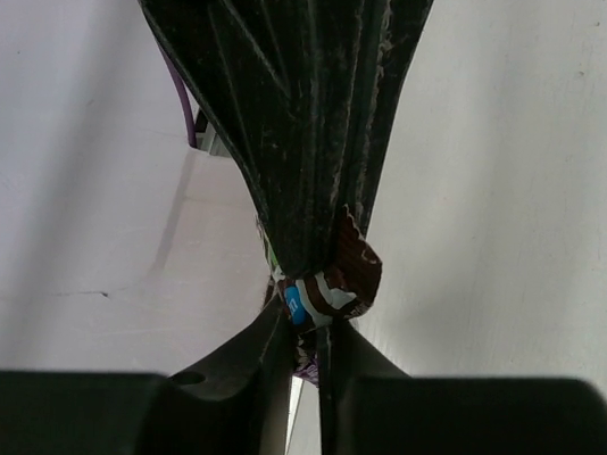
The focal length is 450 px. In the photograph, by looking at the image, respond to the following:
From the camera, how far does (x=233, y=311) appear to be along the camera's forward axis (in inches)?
12.52

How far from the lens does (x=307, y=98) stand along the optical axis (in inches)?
3.21

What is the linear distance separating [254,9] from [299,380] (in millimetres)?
242

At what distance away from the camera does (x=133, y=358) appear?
0.346 meters

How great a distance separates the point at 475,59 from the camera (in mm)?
294

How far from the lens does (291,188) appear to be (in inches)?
3.61

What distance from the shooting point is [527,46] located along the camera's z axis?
281 mm

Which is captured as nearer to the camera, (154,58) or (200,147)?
(200,147)

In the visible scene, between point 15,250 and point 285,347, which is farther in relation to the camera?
point 15,250

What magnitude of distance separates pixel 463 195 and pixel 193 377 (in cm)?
23.4

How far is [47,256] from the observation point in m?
0.428

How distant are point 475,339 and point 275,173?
199 mm

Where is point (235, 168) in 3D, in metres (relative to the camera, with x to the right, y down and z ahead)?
(-0.053, -0.046, 0.356)

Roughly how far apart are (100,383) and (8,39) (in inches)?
26.51

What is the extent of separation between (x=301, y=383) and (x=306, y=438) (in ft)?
0.109

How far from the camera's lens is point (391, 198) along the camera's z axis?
0.292 meters

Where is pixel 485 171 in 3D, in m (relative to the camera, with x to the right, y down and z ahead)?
(0.113, -0.035, 0.271)

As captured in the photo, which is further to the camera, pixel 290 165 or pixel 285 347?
pixel 285 347

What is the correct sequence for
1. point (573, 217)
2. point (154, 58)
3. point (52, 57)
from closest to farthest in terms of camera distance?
point (573, 217) < point (154, 58) < point (52, 57)

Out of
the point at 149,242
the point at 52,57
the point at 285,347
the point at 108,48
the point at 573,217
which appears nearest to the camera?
the point at 285,347

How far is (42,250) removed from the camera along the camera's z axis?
433mm

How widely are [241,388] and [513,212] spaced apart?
235mm

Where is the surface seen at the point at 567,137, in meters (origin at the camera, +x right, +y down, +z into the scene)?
(0.156, -0.053, 0.255)
